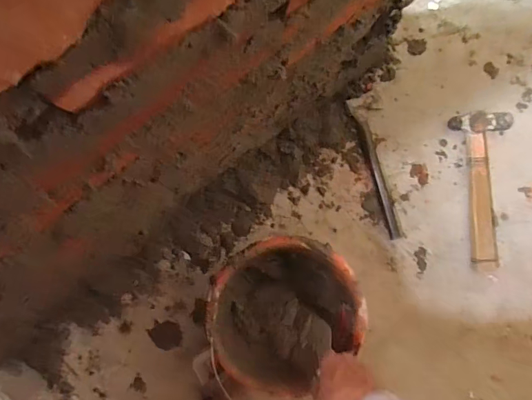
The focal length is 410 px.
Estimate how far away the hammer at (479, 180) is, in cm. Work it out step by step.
Edges: (484, 110), (476, 269)
Physical span across the view ≈ 29.1 cm
Span in the image = √((484 - 476)² + (269 - 110)²) = 159 px
Distance = focal length × physical span / span in the image = 410 × 29.1 / 159 = 75.0 cm
